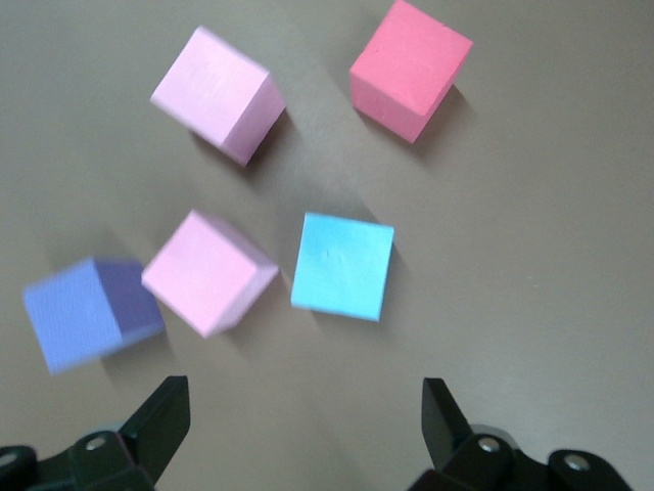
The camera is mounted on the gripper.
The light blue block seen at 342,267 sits 26.1 centimeters from the camera.
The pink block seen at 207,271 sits 27.0 centimeters from the camera.
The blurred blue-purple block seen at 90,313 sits 27.6 centimeters from the camera.
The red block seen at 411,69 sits 26.0 centimeters from the camera.
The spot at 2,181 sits 35.1 centimeters from the camera.
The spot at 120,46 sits 34.4 centimeters from the camera.
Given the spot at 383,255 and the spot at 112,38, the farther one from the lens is the spot at 112,38.
